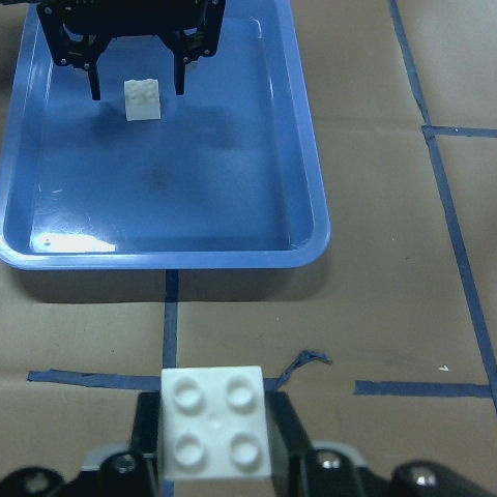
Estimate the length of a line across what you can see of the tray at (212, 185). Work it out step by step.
Physical size: about 26.4 cm
Opposite edges: (5, 136), (313, 133)
Size in pixels = sqrt((313 - 5)^2 + (136 - 133)^2) = 308 px
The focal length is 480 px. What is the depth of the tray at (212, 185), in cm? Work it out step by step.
Distance from the camera = focal length * physical size / size in pixels = 480 * 26.4 / 308 = 41.1 cm
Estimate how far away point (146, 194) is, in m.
0.42
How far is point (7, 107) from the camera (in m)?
0.47
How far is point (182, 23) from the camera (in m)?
0.34
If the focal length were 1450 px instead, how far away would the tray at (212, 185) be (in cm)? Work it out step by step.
Distance from the camera = focal length * physical size / size in pixels = 1450 * 26.4 / 308 = 124.3 cm
